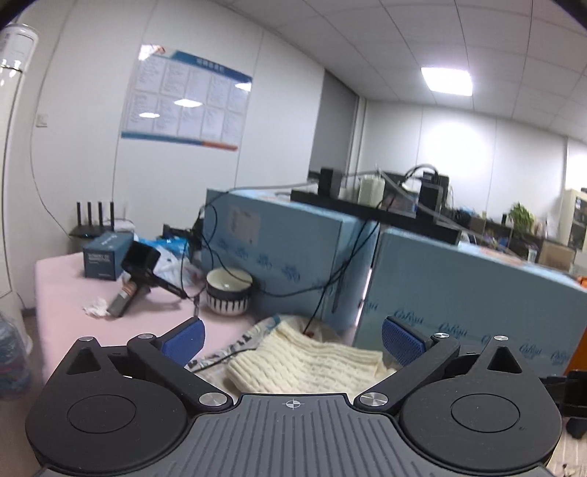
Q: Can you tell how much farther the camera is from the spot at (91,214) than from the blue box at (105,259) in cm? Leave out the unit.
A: 77.8
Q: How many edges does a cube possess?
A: Twelve edges
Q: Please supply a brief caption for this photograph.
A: Robot gripper facing a cluttered office desk
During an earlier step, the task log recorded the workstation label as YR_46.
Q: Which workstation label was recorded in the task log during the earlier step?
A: The recorded workstation label was YR_46.
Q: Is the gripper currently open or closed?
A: The gripper is open.
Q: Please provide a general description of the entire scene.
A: The photograph shows an indoor workspace with a pale pink tabletop, blue-grey partition panels and white walls. A crumpled beige cloth, a dark blue box and a round white container rest on the tabletop, with black cables running nearby. Printed sheets are mounted on the wall, and a lit panel is visible in the ceiling.
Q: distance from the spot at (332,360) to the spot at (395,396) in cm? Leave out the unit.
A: 39.6
